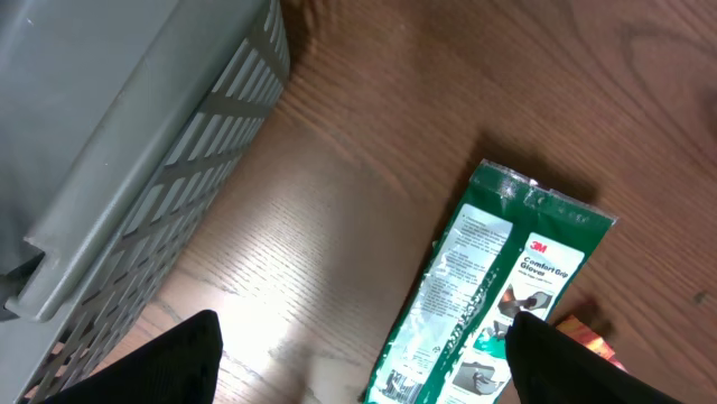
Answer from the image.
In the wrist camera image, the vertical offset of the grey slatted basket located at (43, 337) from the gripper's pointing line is 5.1 cm down.
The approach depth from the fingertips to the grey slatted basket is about 4.6 cm.
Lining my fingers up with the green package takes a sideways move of 15.3 cm to the right.
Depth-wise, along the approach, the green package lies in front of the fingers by 22.4 cm.
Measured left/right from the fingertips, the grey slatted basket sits 14.0 cm to the left.
